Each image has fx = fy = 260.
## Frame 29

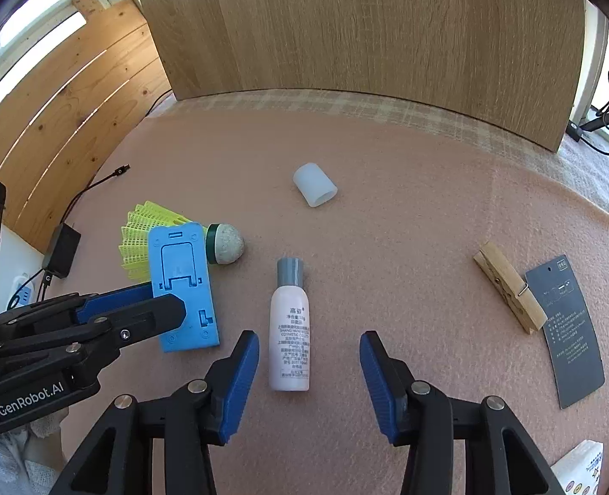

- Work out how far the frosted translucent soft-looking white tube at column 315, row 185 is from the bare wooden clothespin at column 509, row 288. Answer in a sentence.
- It comes to 137 mm.
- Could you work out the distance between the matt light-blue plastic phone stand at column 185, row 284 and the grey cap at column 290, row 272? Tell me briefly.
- About 64 mm apart.
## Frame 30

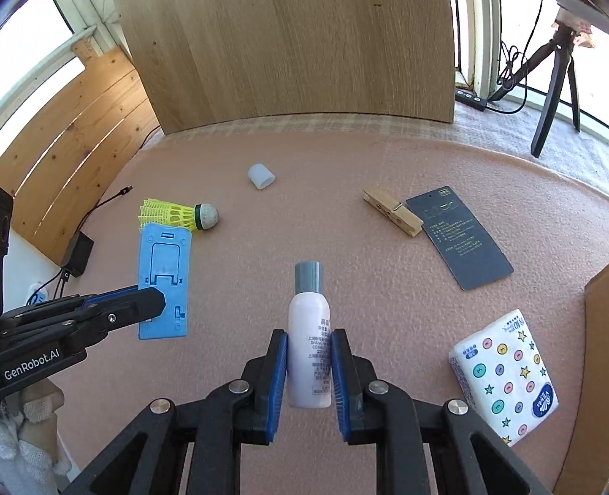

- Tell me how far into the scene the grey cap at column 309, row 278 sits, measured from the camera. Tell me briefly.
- 128 mm or so.
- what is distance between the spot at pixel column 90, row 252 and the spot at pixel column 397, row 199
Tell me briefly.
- ~467 mm
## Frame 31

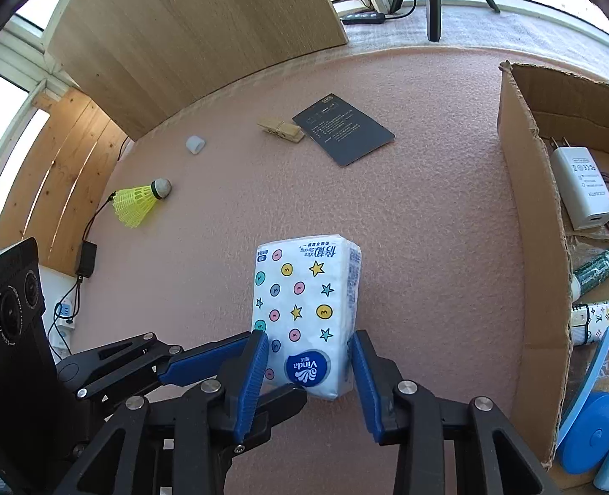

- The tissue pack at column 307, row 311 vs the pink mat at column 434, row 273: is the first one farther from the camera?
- No.
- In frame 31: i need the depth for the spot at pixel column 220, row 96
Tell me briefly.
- Estimated at 355 mm.
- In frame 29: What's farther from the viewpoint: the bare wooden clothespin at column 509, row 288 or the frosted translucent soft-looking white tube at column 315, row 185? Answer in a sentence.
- My answer is the frosted translucent soft-looking white tube.
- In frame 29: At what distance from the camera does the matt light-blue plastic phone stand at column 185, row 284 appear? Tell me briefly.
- Roughly 143 mm from the viewpoint.
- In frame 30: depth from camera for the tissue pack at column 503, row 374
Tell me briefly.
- Looks like 100 mm.
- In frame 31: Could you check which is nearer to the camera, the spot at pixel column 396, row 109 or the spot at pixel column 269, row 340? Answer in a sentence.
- The spot at pixel column 269, row 340 is closest.
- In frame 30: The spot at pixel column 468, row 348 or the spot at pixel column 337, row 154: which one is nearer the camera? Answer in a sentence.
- The spot at pixel column 468, row 348 is nearer.
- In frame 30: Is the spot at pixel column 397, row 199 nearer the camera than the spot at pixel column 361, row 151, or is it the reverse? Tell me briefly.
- The spot at pixel column 397, row 199, I think.
